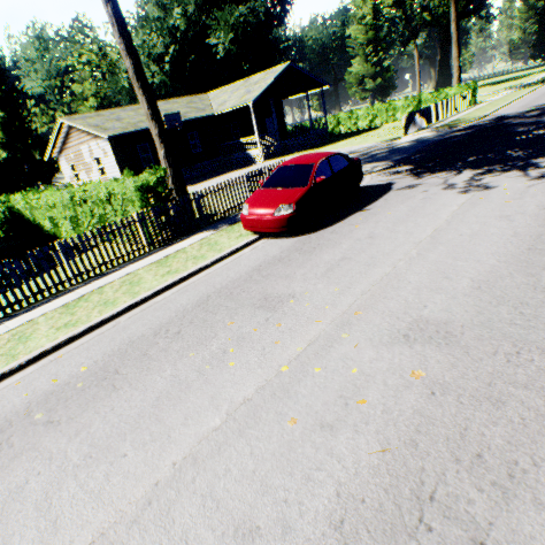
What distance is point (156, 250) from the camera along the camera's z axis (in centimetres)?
1162

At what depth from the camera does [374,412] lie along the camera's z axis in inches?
146

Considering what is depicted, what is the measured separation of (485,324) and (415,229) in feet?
13.7

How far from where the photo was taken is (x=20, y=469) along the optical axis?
12.6ft

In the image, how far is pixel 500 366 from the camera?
13.1 feet

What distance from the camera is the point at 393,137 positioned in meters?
26.6

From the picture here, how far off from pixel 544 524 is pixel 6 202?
25936mm

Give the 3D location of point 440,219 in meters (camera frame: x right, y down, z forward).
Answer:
(3.83, -1.18, 8.84)

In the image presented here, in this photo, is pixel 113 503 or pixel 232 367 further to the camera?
pixel 232 367

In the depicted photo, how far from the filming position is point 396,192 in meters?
12.1

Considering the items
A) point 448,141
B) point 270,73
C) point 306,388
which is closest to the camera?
point 306,388

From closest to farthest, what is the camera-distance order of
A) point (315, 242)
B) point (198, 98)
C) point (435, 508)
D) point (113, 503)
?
1. point (435, 508)
2. point (113, 503)
3. point (315, 242)
4. point (198, 98)

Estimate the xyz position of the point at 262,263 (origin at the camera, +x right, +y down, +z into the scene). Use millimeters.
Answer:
(-248, -169, 8618)

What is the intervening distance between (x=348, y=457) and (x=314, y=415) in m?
0.63

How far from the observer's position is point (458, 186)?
1112cm

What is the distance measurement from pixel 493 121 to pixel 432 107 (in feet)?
21.6

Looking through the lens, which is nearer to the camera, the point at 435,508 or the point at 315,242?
the point at 435,508

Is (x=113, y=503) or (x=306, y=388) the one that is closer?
(x=113, y=503)

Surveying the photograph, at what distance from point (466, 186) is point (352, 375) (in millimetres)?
8742

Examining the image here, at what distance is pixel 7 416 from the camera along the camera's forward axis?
16.0 feet

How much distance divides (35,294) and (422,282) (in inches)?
367

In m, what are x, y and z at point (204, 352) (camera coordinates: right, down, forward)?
(-1.05, 1.23, 5.45)

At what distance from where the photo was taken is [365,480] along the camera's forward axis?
9.87ft
